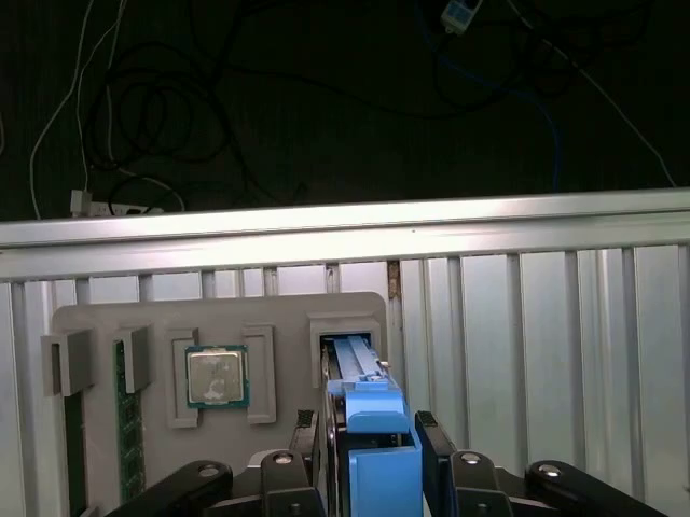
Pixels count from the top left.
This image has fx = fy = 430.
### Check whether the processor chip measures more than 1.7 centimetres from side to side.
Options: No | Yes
Yes

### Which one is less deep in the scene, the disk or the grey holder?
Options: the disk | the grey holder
the disk

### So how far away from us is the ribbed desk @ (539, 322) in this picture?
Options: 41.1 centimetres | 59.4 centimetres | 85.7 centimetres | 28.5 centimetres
28.5 centimetres

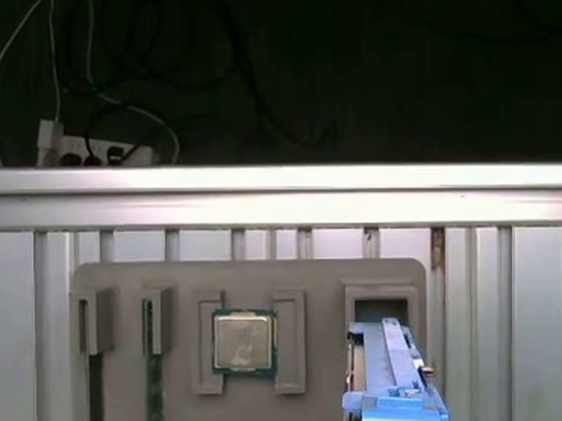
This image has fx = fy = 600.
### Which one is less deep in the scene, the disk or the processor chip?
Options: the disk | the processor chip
the disk

